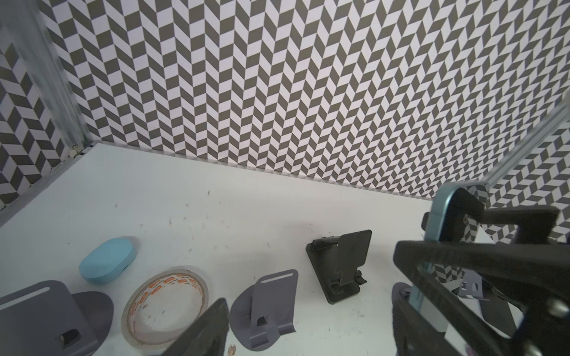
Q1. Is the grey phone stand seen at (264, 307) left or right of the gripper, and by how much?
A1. left 2.0 inches

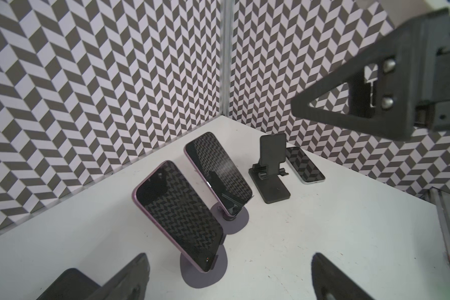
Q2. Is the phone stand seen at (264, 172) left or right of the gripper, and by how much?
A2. right 3.8 inches

